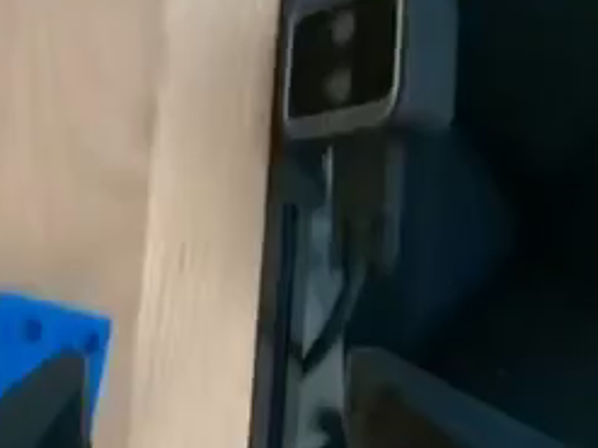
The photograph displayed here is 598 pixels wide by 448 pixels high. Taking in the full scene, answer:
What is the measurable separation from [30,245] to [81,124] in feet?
0.130

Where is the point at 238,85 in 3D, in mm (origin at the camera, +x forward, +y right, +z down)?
(266, -21, -46)

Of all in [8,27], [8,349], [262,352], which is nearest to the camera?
[8,349]

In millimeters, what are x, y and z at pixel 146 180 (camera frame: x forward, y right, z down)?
(238, -47, -13)

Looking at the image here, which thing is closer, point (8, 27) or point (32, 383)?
point (32, 383)

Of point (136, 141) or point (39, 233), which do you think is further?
point (136, 141)

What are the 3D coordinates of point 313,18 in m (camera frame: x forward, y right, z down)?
(0.262, 0.003, -0.066)

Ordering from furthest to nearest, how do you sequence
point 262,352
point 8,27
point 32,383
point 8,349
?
1. point 262,352
2. point 8,27
3. point 8,349
4. point 32,383

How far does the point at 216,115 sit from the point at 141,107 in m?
0.029

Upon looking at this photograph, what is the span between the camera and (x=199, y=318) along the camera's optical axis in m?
0.247

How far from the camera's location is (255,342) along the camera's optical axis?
10.28 inches

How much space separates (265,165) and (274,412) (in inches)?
3.27

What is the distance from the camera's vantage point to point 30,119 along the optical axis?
21.3cm

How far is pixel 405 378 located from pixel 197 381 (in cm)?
15.8

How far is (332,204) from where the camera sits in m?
0.256

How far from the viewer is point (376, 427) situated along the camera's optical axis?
9.5cm

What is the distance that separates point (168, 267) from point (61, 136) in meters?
0.052

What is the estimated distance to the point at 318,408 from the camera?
0.905 ft

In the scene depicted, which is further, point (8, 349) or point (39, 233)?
point (39, 233)

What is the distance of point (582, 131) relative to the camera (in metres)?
0.542

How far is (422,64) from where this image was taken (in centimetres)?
24.2

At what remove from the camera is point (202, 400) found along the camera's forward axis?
245 millimetres

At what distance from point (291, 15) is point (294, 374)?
12.0 cm
